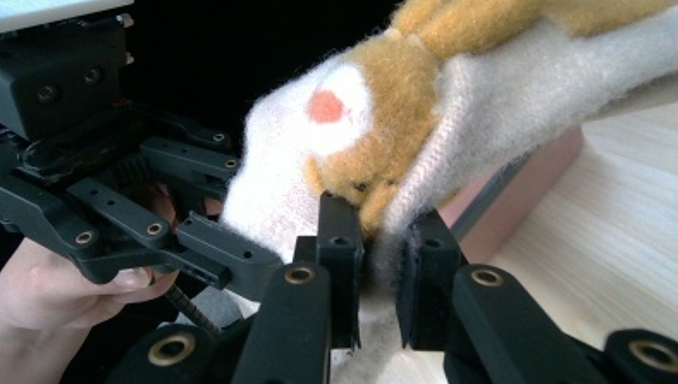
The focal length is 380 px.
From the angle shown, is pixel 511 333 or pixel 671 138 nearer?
pixel 511 333

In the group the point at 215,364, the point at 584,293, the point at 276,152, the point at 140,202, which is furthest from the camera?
the point at 584,293

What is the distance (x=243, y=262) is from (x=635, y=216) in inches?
10.76

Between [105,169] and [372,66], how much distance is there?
130mm

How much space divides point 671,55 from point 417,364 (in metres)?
0.28

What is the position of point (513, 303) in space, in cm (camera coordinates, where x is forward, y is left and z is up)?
(6.3, -2.9, -1.9)

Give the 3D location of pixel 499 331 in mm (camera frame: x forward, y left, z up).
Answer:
(55, -24, -21)

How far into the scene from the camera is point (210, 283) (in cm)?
13.5

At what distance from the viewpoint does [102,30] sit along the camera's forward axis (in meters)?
0.16

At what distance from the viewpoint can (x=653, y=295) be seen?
0.24 m

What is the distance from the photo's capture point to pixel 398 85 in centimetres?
8.8

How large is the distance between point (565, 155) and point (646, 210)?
0.06 m

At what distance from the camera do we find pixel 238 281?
5.22 inches

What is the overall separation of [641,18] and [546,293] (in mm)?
234

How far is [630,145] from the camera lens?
280mm

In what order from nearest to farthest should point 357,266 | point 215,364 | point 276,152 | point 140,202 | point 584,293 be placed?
point 215,364, point 357,266, point 276,152, point 140,202, point 584,293

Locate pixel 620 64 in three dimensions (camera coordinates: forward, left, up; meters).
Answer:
(0.083, -0.063, 0.028)

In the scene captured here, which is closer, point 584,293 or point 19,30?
point 19,30

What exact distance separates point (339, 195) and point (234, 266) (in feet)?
0.17

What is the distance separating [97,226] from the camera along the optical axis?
0.450ft

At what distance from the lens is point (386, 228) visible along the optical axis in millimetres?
94

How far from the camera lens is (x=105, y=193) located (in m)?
0.14
